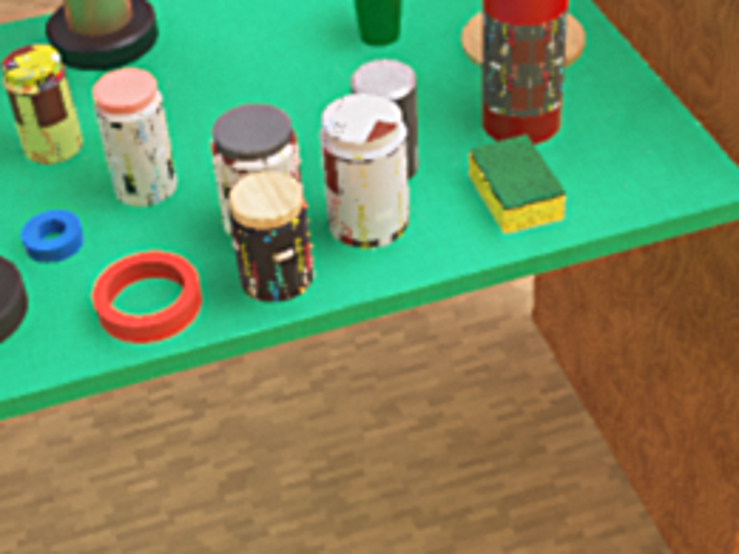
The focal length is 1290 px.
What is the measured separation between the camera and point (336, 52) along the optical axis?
154.9cm

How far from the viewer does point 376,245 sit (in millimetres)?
1288

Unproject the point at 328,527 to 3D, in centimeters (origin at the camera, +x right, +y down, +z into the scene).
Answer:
(-6.7, 40.1, 208.0)

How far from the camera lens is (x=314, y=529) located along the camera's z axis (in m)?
2.078

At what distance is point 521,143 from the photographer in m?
1.346

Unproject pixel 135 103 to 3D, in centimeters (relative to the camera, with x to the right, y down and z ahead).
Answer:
(-23.3, -17.2, 126.8)

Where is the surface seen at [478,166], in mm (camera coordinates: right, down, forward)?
(112, -114, 1325)

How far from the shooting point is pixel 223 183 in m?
1.260

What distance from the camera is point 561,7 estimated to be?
1296mm

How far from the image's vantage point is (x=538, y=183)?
51.14 inches

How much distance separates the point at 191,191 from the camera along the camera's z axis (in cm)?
137.6

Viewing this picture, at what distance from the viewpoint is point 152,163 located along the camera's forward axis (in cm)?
132.1
